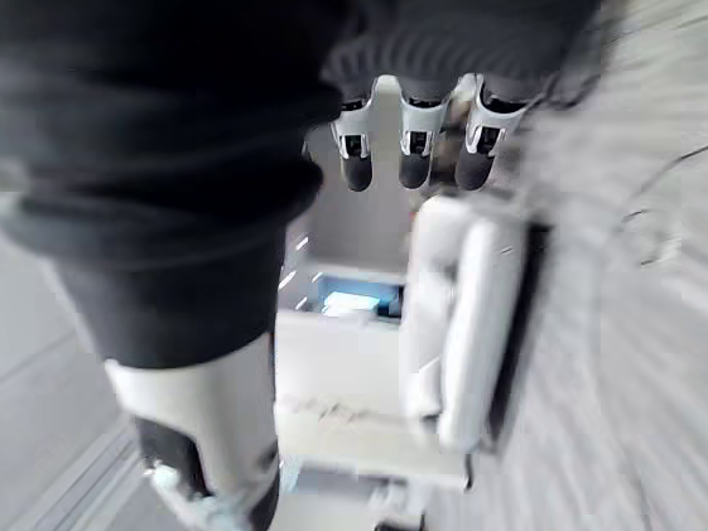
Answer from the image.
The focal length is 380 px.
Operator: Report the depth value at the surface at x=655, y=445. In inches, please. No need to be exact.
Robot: 5in.
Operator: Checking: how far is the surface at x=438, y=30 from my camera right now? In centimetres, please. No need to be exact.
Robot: 7cm from the camera.
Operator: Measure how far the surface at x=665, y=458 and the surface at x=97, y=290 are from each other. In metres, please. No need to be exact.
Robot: Roughly 0.16m in a straight line.
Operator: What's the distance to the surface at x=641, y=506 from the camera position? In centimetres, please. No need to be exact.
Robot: Looks like 13cm.
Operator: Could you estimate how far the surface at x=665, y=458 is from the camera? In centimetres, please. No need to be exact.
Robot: It's about 12cm away.
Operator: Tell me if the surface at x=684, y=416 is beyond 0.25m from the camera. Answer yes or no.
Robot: no
